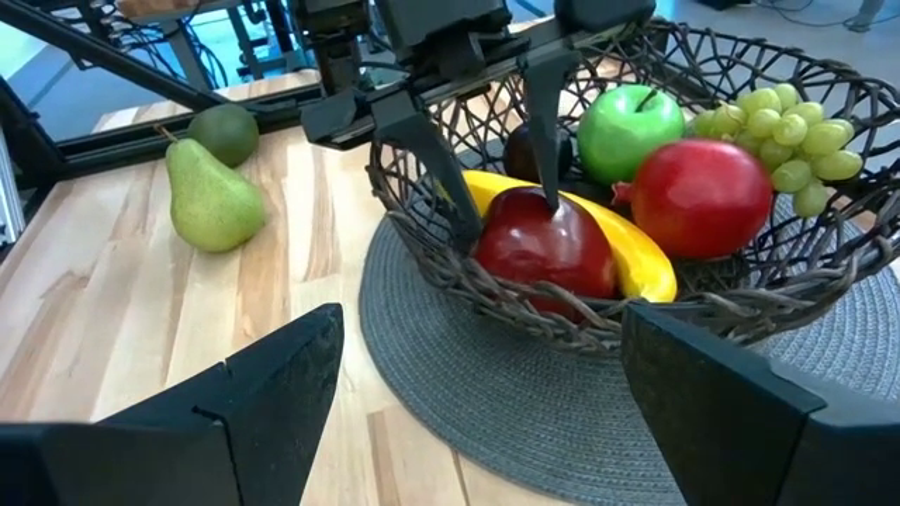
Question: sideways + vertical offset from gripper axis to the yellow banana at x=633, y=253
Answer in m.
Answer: right 0.094 m, down 0.037 m

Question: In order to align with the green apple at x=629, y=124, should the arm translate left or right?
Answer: right

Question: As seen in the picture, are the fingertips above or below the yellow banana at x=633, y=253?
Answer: below

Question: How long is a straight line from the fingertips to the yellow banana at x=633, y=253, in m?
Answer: roughly 0.178 m

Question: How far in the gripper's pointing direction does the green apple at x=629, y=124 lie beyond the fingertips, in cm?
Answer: roughly 24.7 cm

